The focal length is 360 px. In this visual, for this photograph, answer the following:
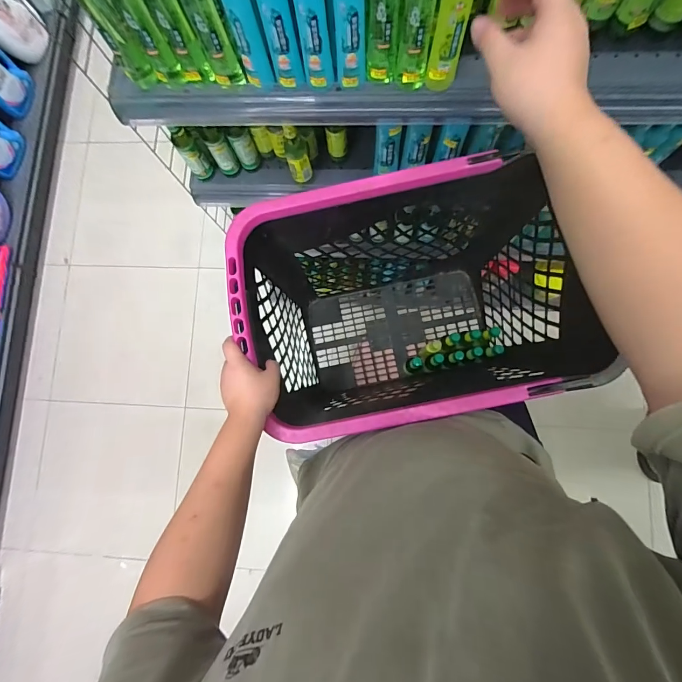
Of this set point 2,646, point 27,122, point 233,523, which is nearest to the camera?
point 233,523

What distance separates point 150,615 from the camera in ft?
1.048

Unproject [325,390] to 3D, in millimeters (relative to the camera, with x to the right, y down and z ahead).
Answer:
(-41, 131, 965)

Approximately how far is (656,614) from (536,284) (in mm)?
612

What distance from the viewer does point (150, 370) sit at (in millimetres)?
1983

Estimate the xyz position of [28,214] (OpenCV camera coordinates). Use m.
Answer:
(-1.324, -0.537, 1.535)

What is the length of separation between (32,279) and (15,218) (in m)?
0.248

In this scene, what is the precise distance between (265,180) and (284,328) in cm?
31.6

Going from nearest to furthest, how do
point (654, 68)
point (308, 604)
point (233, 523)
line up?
point (308, 604)
point (233, 523)
point (654, 68)

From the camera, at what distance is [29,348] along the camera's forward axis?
1.482 meters

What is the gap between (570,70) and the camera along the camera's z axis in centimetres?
29.1

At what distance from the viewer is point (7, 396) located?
1.393 m

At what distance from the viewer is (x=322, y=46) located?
430 millimetres

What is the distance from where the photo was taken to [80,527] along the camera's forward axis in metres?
1.627

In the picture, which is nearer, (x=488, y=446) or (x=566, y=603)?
(x=566, y=603)

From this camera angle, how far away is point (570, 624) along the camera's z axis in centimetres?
17.3

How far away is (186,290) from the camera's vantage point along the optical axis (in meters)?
2.126

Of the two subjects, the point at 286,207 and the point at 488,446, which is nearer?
the point at 488,446

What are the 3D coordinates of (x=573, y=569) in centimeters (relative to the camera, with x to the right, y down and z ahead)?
(12.7, 12.5, 19.8)

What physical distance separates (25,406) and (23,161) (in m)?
1.019

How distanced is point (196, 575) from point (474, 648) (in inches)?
11.45

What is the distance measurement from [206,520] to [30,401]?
1.553m

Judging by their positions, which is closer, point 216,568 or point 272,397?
point 216,568
